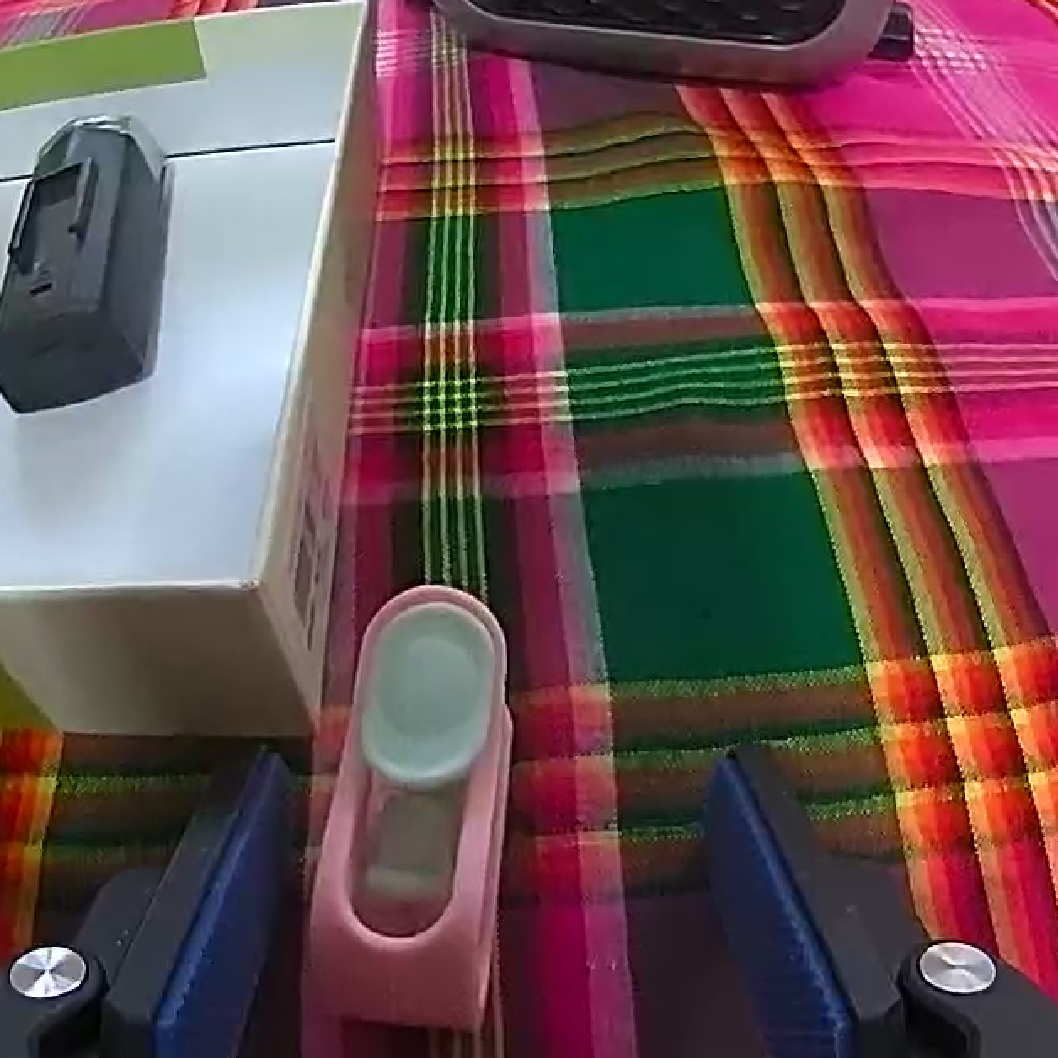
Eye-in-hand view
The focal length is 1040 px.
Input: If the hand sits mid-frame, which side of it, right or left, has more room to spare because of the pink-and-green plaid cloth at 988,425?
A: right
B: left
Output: B: left
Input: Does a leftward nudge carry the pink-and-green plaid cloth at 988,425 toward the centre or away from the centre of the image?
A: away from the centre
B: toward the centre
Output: B: toward the centre
